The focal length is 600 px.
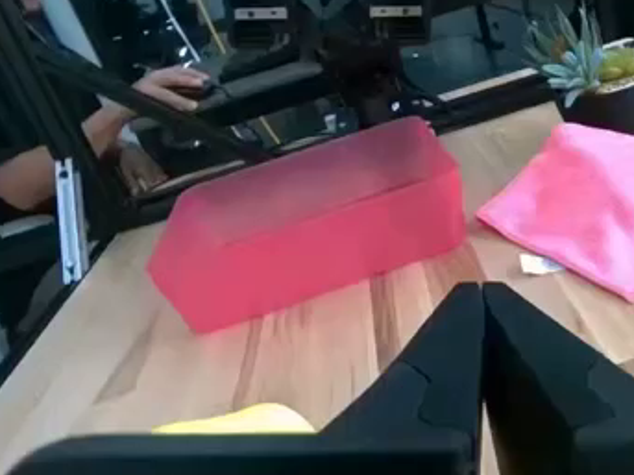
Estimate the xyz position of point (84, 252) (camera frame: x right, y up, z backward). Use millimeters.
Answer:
(-262, -15, -750)

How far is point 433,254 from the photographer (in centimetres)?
48.8

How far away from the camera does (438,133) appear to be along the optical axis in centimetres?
74.3

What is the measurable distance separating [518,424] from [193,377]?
0.41 m

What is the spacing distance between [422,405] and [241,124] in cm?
107.2

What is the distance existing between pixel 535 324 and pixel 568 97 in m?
0.51

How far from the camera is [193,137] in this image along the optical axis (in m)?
0.76

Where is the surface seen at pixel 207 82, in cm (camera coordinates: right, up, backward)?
(-19.7, 29.1, -115.9)

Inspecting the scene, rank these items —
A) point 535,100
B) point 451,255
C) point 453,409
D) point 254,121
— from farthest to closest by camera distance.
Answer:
point 254,121, point 535,100, point 451,255, point 453,409

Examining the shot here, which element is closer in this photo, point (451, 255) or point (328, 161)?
point (451, 255)

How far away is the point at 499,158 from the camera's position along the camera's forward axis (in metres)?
0.61

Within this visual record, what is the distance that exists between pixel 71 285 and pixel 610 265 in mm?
569

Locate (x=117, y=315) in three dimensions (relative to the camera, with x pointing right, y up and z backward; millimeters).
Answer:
(-180, -71, -600)

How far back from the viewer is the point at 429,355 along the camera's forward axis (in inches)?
2.96

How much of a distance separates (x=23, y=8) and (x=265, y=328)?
0.48 m

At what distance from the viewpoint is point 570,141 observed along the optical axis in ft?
1.59

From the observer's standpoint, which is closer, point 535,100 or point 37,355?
point 37,355

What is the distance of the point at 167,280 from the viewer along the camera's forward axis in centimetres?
48.5

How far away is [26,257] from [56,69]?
26.0 centimetres

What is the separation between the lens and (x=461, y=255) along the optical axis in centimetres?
47.3

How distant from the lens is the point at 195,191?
2.080 feet

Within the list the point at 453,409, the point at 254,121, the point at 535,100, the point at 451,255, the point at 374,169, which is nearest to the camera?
the point at 453,409

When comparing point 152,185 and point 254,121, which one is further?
point 254,121
